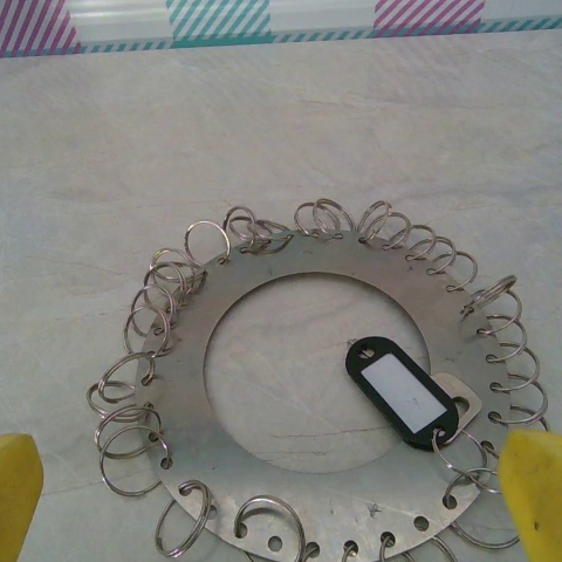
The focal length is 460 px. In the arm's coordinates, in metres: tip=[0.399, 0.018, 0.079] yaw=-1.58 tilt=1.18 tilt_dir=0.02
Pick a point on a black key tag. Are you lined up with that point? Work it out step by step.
Black key tag: pixel (398, 386)
Where the gripper would land if lowered straight down: (282, 537)
Gap right in the picture: about 0.044 m
Gap up in the picture: about 0.047 m
Picture right, in the arm's axes = (cos(yaw), sin(yaw)) = (cos(-1.58), sin(-1.58)) = (-0.009, -1.000)
Picture up, in the arm's axes = (-sin(yaw), cos(yaw)) = (1.000, -0.009)
Move = gap right * picture right + gap up * picture up = 0.044 * (-0.009, -1.000) + 0.047 * (1.000, -0.009) = (0.047, -0.044) m
Target = tip + move = (0.399, 0.018) + (0.047, -0.044) = (0.446, -0.026) m
Length of the move = sqrt(0.047^2 + (-0.044)^2) = 0.064 m
Lined up (within 0.02 m)? 0.064 >= 0.02, so no
